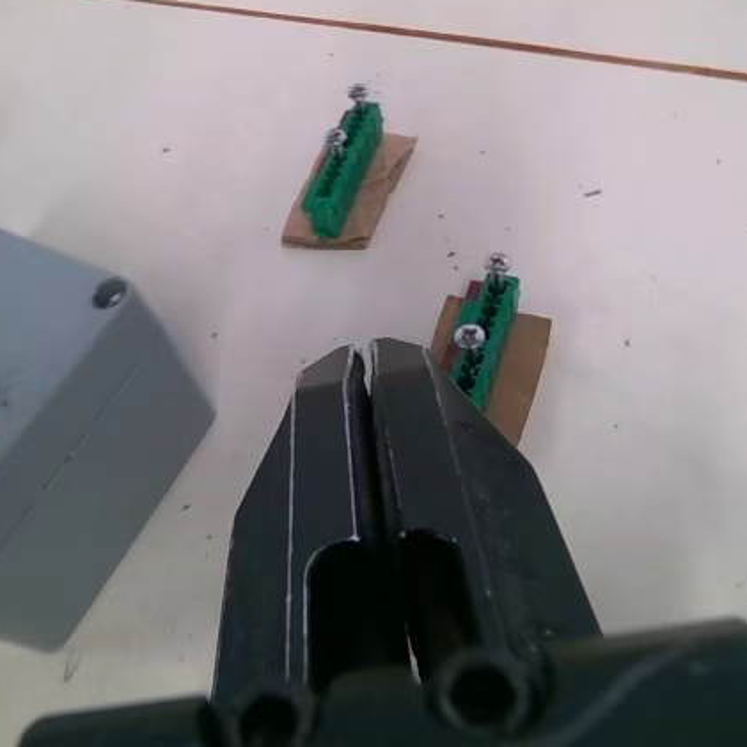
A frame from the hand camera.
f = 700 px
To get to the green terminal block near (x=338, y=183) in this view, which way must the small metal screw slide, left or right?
right

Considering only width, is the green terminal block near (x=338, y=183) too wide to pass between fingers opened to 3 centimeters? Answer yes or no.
no

